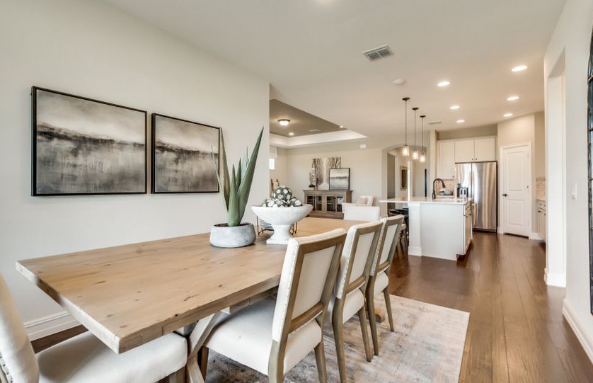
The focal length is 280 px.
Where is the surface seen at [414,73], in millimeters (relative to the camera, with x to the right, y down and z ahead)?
(1528, -1526, 3661)

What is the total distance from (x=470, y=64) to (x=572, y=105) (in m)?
1.65

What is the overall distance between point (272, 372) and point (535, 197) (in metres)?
6.91

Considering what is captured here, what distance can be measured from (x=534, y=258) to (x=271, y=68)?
15.4ft

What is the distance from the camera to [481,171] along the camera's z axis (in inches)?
265

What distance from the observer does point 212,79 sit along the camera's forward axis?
10.5ft

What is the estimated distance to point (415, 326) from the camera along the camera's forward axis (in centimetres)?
218

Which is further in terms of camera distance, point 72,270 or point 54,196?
point 54,196

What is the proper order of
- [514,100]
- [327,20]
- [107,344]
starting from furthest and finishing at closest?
[514,100], [327,20], [107,344]

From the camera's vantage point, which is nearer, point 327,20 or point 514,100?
point 327,20

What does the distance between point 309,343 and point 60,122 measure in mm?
2265

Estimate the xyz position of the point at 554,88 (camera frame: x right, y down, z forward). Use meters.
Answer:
(2.72, -1.08, 2.98)

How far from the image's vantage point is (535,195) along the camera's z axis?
5833 millimetres

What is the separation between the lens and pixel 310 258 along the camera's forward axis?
43.1 inches

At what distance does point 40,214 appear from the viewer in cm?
201

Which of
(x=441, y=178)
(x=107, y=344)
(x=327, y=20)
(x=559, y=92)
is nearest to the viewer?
(x=107, y=344)

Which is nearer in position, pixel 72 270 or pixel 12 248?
pixel 72 270

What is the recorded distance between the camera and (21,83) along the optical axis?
75.4 inches

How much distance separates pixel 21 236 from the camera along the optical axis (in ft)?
6.32

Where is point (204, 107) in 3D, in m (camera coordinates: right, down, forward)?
(-1.01, -0.92, 3.10)

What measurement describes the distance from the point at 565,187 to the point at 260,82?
11.1 ft

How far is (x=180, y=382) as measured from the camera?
115cm

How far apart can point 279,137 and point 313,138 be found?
1.13 meters
